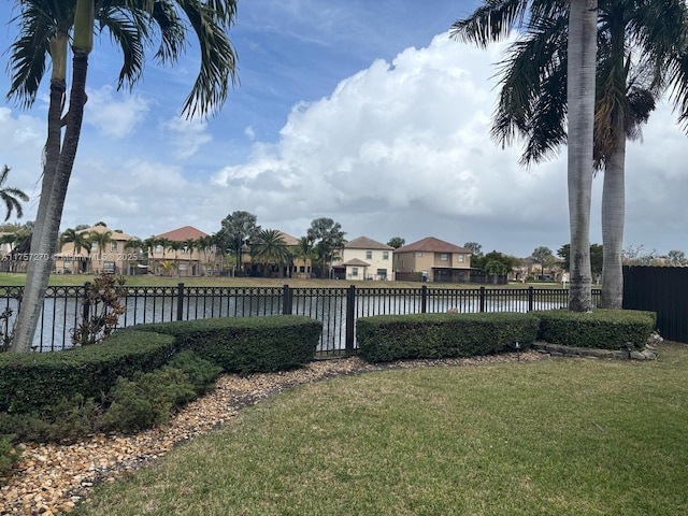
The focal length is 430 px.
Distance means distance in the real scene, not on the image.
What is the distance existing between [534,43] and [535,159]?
11.2 feet

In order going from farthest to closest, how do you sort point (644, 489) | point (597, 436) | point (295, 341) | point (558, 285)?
point (558, 285)
point (295, 341)
point (597, 436)
point (644, 489)

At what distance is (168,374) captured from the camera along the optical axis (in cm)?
487

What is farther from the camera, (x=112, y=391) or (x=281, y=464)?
(x=112, y=391)

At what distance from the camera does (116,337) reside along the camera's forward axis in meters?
5.48

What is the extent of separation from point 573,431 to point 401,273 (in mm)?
55901

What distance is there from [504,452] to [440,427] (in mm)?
734

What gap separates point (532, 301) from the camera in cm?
1161

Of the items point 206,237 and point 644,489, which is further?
point 206,237

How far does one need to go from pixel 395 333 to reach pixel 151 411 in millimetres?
4462

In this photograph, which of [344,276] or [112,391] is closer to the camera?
[112,391]

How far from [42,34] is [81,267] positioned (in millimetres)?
57887

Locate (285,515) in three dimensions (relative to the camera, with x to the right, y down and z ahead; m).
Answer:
(-0.39, 1.70, 2.84)

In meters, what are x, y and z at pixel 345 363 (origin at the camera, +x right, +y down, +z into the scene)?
(0.03, 1.89, 7.70)

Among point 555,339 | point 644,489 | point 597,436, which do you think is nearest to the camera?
point 644,489

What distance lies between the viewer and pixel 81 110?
5.16m

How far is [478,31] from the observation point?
442 inches

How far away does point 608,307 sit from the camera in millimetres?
10891

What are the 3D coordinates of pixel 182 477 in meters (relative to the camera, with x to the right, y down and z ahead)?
(-1.25, 1.70, 3.32)

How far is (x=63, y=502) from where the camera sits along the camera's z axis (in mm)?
2996

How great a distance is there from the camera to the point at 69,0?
5.30m

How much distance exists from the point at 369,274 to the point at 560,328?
52187 millimetres

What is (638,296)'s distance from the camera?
11.6m
